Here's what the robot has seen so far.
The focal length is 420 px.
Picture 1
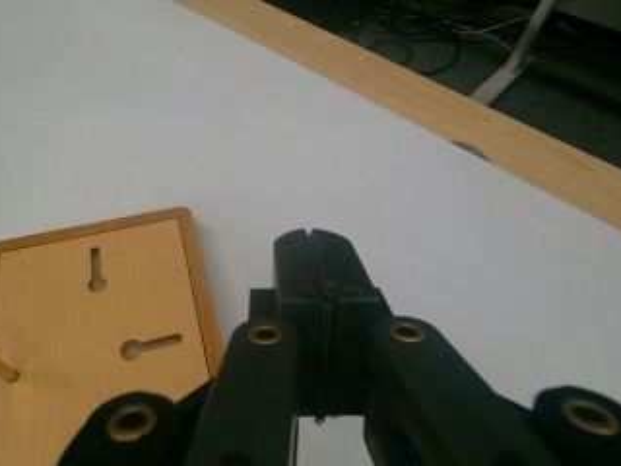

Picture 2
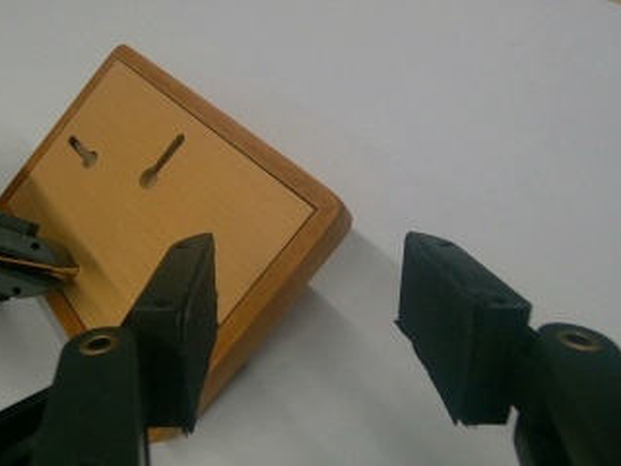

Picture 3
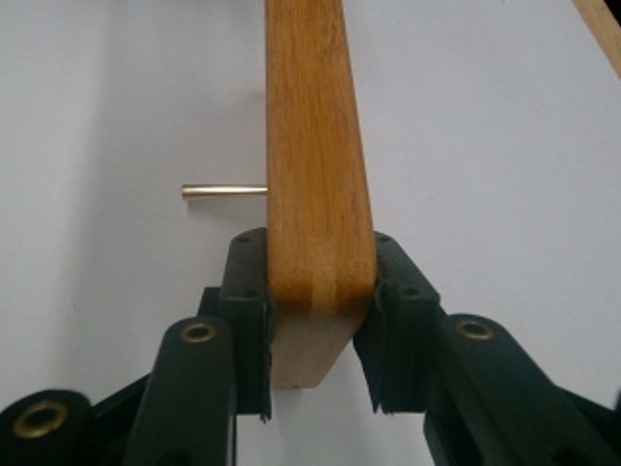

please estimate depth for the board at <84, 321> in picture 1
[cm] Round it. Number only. 21
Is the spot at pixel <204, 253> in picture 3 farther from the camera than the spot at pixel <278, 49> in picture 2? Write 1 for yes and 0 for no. 0
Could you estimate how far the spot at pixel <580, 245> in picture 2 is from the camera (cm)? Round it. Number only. 21
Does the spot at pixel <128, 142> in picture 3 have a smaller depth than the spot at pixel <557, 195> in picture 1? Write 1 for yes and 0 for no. 1
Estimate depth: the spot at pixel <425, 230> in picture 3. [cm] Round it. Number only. 25
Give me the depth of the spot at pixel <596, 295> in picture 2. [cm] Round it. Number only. 19
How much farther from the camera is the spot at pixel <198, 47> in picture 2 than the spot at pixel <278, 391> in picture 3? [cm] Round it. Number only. 14
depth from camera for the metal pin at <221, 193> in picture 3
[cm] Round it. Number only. 21
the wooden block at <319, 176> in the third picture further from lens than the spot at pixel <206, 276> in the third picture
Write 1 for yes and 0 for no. 0
